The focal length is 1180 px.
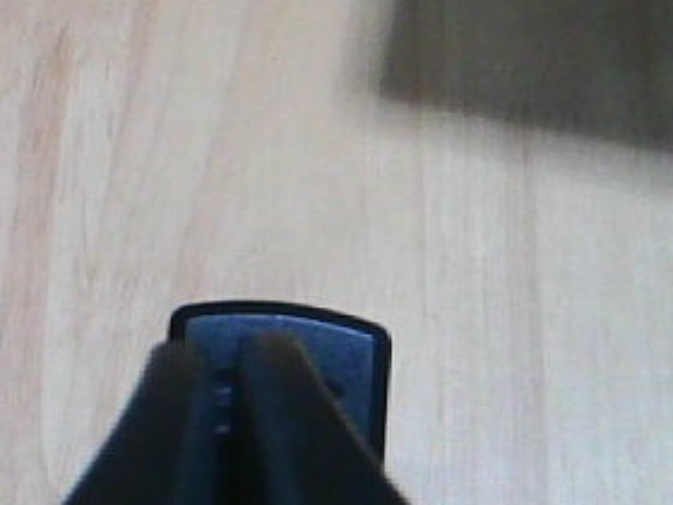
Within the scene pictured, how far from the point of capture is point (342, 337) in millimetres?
177

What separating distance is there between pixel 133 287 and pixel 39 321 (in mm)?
22

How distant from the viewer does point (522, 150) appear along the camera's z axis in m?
0.284

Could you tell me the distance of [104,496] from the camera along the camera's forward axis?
87 millimetres

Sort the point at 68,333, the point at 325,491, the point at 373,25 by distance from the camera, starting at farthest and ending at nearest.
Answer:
the point at 373,25
the point at 68,333
the point at 325,491

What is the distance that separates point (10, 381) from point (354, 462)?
174 mm

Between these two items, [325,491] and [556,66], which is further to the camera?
[556,66]

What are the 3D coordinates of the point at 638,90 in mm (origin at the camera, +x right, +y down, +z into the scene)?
(72, -39, 294)

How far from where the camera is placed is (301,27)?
11.48 inches

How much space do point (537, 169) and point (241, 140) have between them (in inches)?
2.72

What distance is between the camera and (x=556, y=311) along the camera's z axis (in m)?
0.270

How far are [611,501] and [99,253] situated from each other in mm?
119

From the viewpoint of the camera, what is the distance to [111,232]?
10.49 inches

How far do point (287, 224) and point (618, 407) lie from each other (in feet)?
0.262

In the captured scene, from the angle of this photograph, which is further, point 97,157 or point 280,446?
point 97,157

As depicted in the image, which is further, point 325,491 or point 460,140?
point 460,140

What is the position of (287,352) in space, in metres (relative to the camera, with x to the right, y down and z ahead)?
(-0.005, 0.009, 0.112)

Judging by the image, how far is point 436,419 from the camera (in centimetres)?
25.8

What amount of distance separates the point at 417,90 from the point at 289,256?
54 millimetres

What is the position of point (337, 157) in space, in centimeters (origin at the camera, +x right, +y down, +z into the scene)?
(0.0, -2.2, 27.8)

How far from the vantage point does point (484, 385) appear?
262 mm

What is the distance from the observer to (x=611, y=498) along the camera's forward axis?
257mm

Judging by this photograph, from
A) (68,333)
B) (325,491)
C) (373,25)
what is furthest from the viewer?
(373,25)
